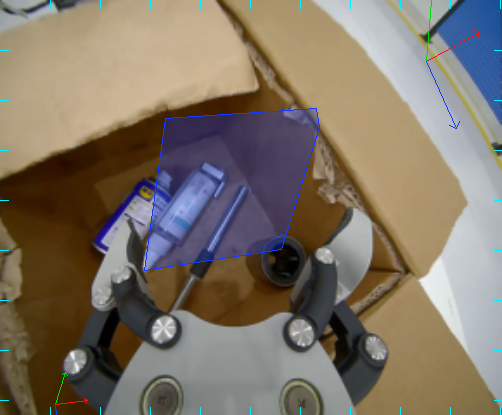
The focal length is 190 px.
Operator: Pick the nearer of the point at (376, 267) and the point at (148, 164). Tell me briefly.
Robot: Closer: the point at (376, 267)
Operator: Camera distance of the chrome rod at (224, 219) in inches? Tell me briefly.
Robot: About 10.6 inches.
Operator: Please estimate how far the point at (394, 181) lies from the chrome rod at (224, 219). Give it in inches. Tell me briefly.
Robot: My estimate is 7.7 inches.
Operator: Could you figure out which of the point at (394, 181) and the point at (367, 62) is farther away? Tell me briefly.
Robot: The point at (367, 62) is the farther one.
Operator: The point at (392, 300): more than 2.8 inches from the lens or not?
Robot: yes
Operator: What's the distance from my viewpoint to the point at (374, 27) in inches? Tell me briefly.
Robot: That's 64.2 inches.
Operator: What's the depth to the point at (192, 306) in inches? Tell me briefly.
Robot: Its depth is about 9.7 inches.
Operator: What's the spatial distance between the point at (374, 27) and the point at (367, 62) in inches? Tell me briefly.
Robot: roughly 95.8 inches
